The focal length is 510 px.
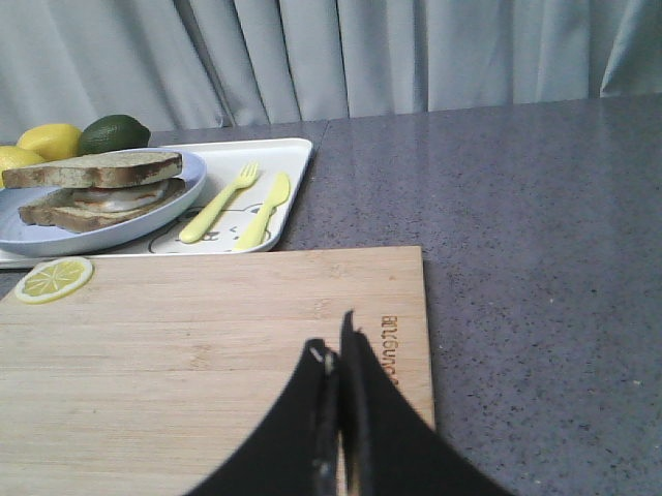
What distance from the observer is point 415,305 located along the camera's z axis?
34.0cm

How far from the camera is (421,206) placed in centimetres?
48.9

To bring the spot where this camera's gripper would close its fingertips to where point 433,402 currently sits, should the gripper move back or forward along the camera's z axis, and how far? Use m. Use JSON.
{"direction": "forward", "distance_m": 0.160}

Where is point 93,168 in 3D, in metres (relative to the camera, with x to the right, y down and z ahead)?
(-0.209, -0.060, 0.458)

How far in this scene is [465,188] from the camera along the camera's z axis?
0.510 m

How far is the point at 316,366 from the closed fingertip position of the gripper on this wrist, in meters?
0.022

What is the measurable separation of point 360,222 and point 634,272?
0.221m

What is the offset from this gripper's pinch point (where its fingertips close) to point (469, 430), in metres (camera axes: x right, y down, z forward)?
(0.073, 0.072, 0.157)

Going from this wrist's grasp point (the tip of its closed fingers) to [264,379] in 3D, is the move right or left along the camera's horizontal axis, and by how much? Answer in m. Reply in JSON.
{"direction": "left", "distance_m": 0.040}

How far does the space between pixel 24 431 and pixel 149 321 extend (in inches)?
3.83

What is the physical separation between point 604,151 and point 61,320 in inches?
21.19

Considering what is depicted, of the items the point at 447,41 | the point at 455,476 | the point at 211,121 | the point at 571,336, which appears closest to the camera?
the point at 455,476

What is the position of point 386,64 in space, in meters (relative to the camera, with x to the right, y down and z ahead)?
(0.080, -0.234, 0.696)

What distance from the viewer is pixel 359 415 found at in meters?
0.080

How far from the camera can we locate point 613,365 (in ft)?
0.986

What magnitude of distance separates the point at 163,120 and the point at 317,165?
0.312 m

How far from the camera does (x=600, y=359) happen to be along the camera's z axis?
1.002 ft

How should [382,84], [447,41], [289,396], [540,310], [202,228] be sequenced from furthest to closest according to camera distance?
[382,84] → [447,41] → [202,228] → [540,310] → [289,396]

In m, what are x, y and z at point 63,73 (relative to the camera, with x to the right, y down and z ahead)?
(-0.386, -0.237, 0.751)

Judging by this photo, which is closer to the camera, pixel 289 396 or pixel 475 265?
pixel 289 396

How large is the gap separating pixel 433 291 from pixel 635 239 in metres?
0.171

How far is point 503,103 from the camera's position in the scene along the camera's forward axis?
2.299 feet

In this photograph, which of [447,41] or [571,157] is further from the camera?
[447,41]

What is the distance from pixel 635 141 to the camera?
55.7cm

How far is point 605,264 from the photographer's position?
38.2cm

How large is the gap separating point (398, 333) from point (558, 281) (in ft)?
0.443
